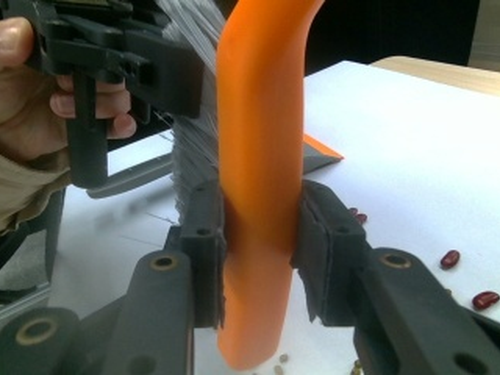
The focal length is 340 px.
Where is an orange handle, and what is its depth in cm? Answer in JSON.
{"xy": [261, 49], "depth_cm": 7.3}
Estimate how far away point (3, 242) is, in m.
0.31
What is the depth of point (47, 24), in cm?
12.5
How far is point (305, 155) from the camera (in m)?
0.36
